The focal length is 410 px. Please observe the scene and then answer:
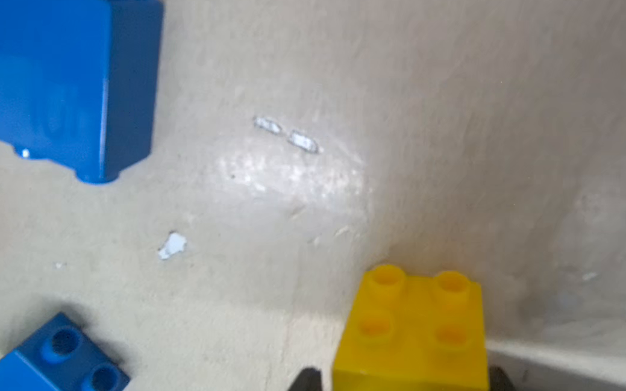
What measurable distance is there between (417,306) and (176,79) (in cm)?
7.9

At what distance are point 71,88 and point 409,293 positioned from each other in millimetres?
88

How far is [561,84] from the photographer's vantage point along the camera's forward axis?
0.256 ft

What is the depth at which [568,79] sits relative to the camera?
0.077 m

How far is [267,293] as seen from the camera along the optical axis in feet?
0.419

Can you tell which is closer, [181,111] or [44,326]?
[181,111]

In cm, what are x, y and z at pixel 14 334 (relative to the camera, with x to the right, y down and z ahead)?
(-9.9, 4.3, 16.9)

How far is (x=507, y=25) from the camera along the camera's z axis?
0.077m

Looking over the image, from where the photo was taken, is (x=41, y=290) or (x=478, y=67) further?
(x=41, y=290)

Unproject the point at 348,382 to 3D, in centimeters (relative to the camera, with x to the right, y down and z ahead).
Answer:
(0.8, 3.5, 8.5)

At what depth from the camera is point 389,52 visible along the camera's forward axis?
0.289ft

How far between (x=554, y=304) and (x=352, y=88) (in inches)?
2.94

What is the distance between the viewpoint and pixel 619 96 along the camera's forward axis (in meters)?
0.075

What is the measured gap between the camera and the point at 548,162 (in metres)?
0.086

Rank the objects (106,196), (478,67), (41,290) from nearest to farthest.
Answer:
(478,67), (106,196), (41,290)

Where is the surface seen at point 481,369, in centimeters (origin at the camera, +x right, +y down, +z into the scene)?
(3.5, 3.3, 8.0)

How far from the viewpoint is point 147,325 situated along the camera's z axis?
0.486 ft

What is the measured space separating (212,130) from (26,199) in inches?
2.61

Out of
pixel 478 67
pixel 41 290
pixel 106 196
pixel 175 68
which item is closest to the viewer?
pixel 478 67

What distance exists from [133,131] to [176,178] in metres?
0.016

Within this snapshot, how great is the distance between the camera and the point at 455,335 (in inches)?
3.48

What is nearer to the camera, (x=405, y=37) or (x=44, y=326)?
(x=405, y=37)

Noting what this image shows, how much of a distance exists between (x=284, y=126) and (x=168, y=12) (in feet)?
0.116
